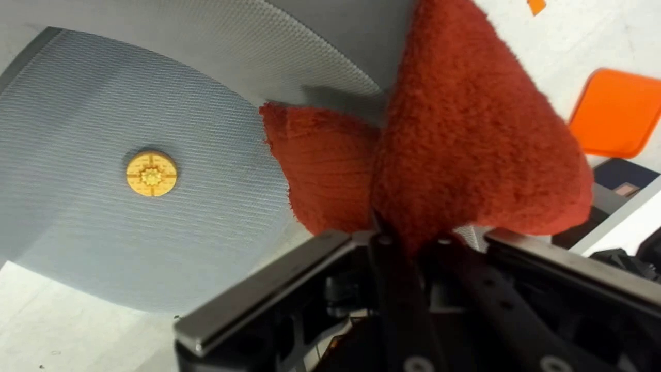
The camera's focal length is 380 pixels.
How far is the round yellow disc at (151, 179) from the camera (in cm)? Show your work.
Actual size ≈ 7.6 cm
Opposite edges: (150, 151), (153, 196)
Apparent size = sqrt((153 - 150)^2 + (196 - 151)^2) = 45 px
Depth = focal length * actual size / apparent size = 380 * 7.6 / 45 = 64.2 cm
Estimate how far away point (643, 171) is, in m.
1.321
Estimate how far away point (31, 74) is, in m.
0.512
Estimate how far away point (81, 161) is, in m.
0.583
